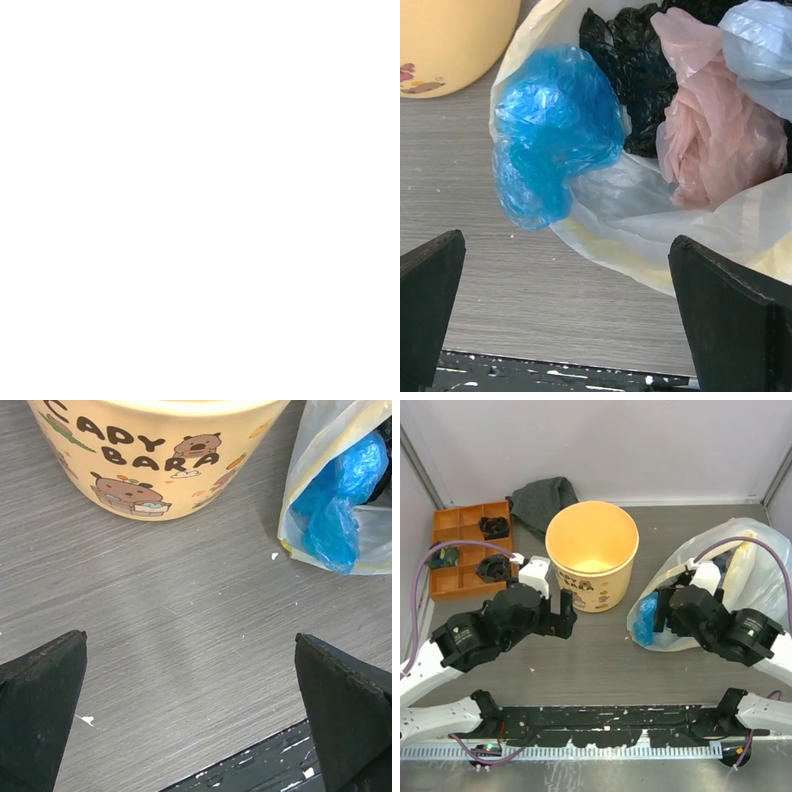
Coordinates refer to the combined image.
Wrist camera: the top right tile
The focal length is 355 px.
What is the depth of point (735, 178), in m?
0.237
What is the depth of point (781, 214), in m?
0.200
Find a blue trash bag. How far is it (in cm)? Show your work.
Location: (556, 139)
Endpoints: (497, 190), (603, 72)
Apparent size = √((603 − 497)² + (190 − 72)²) = 159 px
Actual size ≈ 11.9 cm
Depth = focal length × actual size / apparent size = 355 × 11.9 / 159 = 26.6 cm
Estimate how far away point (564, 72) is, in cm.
23.1
